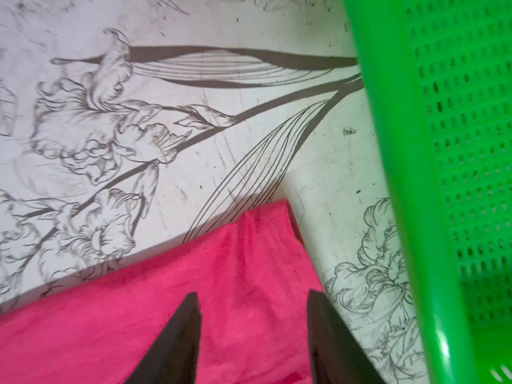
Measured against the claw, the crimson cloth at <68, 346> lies left.
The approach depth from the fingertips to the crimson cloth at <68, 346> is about 6 cm.
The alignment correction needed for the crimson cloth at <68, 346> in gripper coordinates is 14 cm left and 12 cm down.
